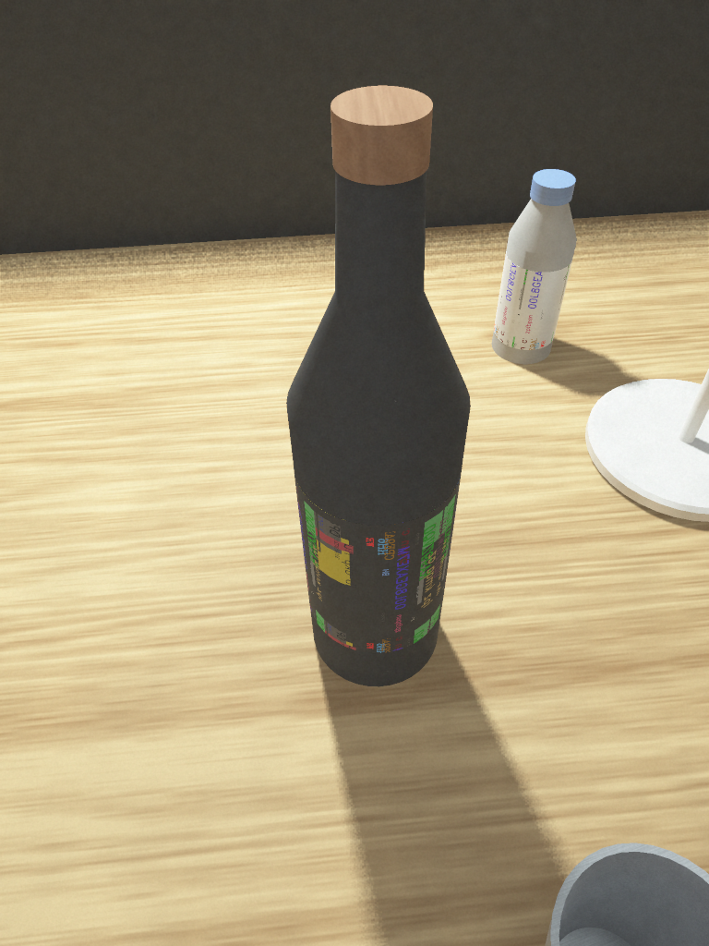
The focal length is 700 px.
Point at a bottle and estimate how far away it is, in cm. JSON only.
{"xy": [378, 406], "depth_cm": 25.6}
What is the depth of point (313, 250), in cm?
72.3
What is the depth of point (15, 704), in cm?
40.0
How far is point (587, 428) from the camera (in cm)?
52.7
